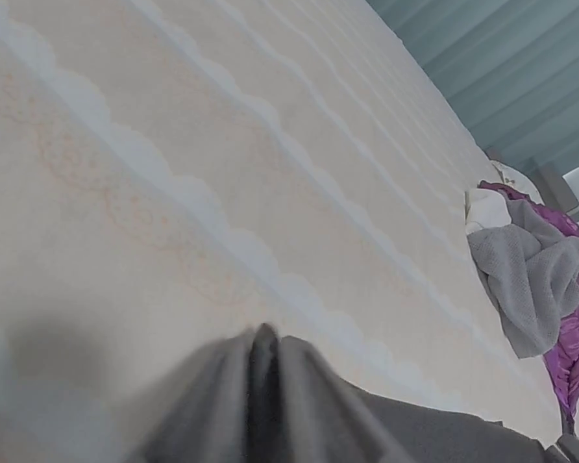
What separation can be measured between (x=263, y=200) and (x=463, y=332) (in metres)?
0.203

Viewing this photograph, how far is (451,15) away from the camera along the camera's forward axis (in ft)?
3.723

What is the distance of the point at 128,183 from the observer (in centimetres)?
9.9

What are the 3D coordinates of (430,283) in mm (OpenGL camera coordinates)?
(101, -39, -237)

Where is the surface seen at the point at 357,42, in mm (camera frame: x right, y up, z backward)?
(105, 271, -439)

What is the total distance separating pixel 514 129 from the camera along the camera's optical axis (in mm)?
1393

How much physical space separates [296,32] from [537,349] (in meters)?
0.418

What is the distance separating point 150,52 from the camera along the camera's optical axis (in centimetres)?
12.7

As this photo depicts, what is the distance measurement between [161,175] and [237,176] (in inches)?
1.40

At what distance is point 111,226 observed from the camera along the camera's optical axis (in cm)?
9.1

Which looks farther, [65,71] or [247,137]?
[247,137]

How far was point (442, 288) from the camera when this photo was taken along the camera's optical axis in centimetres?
25.0

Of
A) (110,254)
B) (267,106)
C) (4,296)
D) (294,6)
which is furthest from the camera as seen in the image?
(294,6)

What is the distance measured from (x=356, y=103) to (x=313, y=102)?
0.086 metres

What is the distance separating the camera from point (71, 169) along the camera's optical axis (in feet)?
0.283

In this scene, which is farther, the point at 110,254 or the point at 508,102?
the point at 508,102

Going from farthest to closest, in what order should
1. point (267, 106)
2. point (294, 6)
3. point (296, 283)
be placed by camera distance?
point (294, 6), point (267, 106), point (296, 283)

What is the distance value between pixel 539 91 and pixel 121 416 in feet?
5.809

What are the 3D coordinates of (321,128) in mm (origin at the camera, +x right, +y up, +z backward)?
(21, 67, -213)

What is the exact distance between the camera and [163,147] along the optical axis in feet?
0.374

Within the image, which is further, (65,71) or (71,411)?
(65,71)

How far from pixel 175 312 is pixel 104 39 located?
109mm

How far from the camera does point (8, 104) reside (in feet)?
0.248
